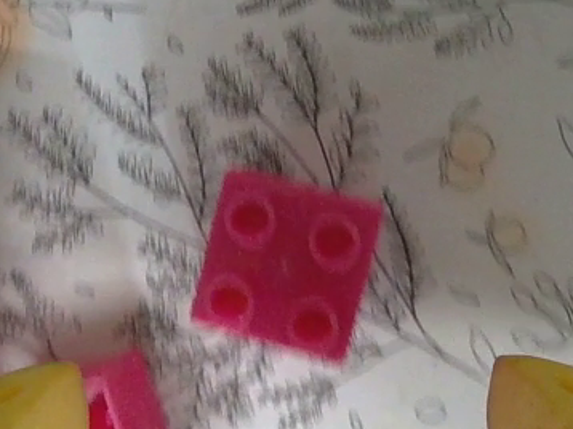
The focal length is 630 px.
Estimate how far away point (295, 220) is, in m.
0.12
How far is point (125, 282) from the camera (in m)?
0.14
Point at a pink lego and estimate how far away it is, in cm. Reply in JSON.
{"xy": [292, 245], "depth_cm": 11.6}
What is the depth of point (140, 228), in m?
0.14
